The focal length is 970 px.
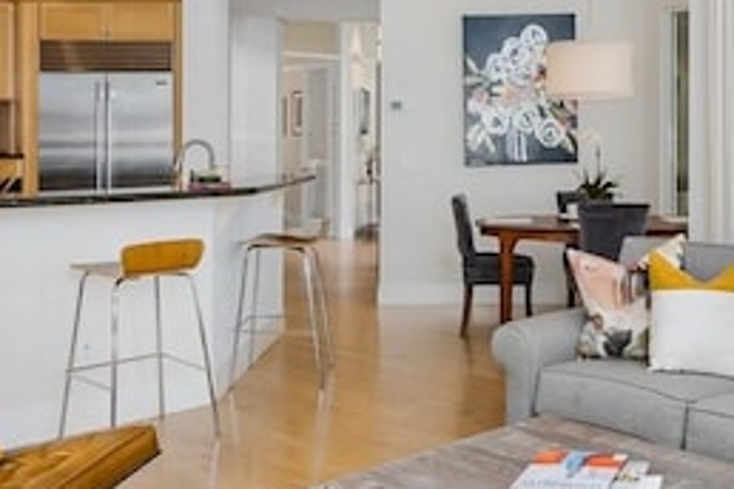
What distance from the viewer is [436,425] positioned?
4.48 metres

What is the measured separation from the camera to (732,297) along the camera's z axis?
3359mm

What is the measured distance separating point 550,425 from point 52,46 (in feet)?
20.6

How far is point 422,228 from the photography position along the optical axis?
783 cm

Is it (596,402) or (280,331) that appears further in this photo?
(280,331)

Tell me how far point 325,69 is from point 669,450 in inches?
382

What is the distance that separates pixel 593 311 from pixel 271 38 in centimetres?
589

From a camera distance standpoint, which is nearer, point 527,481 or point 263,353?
point 527,481

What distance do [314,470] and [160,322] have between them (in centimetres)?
131

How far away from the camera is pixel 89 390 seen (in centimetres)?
472

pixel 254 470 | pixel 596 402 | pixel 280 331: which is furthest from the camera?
pixel 280 331

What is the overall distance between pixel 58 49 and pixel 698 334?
20.2 ft

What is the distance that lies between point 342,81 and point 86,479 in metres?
9.27

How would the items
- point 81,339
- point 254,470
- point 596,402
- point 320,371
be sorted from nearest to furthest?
point 596,402 → point 254,470 → point 81,339 → point 320,371

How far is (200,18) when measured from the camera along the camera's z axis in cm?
776

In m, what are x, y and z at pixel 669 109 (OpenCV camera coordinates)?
(2.33, -1.05, 7.22)

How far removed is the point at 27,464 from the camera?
2.92 m

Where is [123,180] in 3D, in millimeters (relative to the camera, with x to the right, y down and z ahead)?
(-1811, -501, 8066)

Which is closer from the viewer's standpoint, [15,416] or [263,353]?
[15,416]

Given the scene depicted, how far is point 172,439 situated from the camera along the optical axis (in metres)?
4.50

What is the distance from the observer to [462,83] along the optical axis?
7.64 m

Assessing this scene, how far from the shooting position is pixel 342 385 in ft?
17.4

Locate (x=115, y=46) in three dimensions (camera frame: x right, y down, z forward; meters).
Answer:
(-1.87, -1.52, 8.00)
